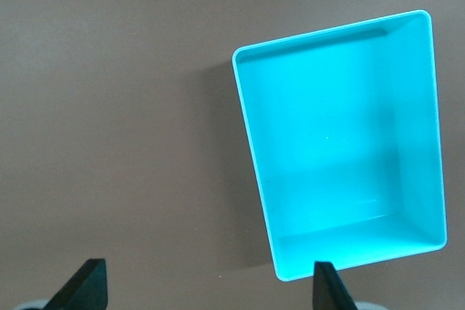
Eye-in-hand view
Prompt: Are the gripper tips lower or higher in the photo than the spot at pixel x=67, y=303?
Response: higher

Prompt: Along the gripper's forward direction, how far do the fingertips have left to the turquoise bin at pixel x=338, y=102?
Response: about 37.8 cm

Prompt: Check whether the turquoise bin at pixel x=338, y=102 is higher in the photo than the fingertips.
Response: yep

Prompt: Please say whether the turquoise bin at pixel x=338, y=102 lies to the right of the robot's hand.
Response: yep

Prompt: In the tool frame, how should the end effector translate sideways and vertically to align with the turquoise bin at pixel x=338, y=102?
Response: right: 16.8 cm and up: 7.4 cm

